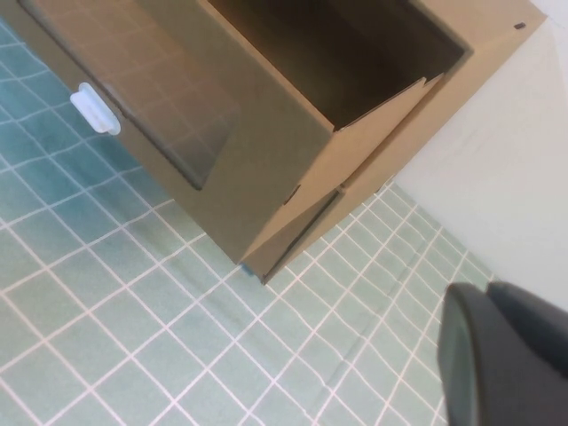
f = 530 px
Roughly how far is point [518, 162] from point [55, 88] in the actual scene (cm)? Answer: 54.3
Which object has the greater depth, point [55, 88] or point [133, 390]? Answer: point [55, 88]
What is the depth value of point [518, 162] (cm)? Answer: 67.1
